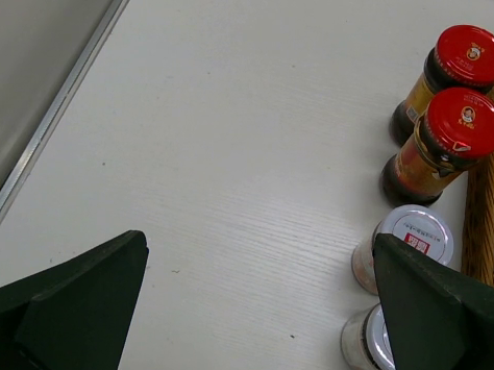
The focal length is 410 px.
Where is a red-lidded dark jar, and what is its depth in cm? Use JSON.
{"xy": [460, 129], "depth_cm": 32.6}
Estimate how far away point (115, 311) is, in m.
0.12
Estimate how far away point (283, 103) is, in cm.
48.2
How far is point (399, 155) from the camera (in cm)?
39.9
